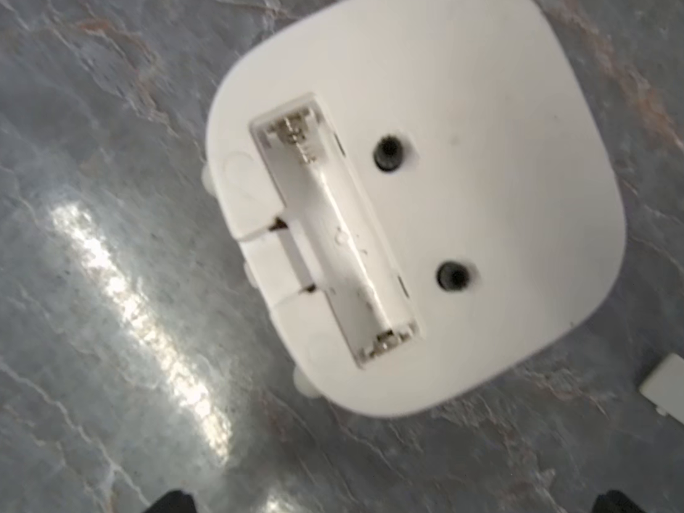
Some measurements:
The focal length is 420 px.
Q1. Does the small white rounded-square plastic alarm at [498, 197] measure wider than 5.1 cm across?
A1. Yes

